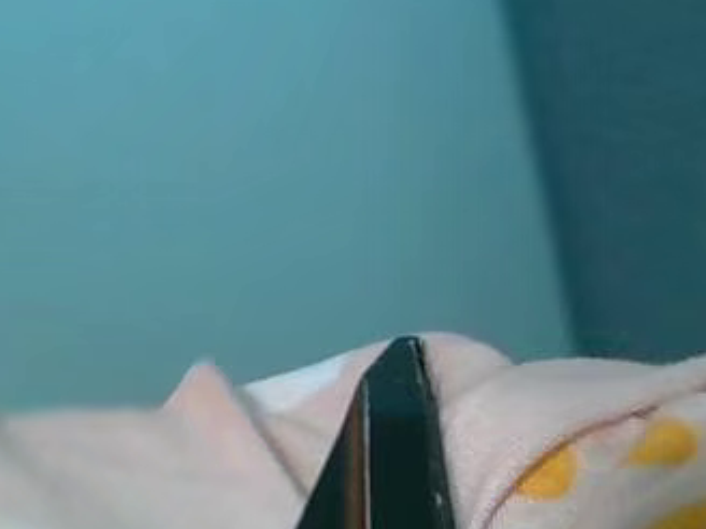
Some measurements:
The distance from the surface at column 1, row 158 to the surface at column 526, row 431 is 15.6 inches.
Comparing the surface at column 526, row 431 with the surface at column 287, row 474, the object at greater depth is the surface at column 287, row 474.
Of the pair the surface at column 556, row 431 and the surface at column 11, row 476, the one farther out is the surface at column 11, row 476.
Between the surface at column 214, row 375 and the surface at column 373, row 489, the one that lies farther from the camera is the surface at column 214, row 375.
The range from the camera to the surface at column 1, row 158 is 16.7 inches.
